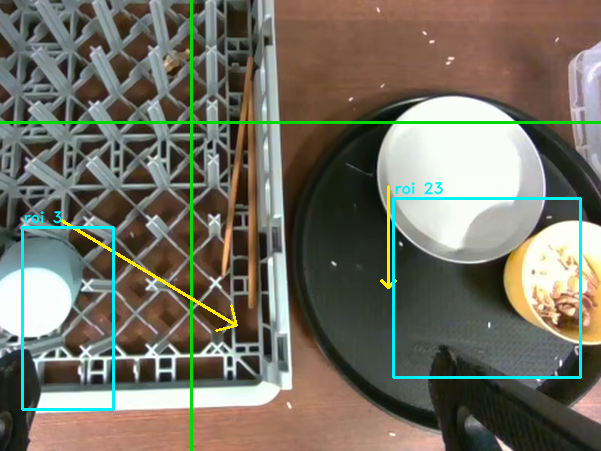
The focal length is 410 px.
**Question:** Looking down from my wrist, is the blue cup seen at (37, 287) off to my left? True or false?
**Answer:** true

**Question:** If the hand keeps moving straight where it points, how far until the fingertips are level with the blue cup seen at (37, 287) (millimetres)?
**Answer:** 188 mm

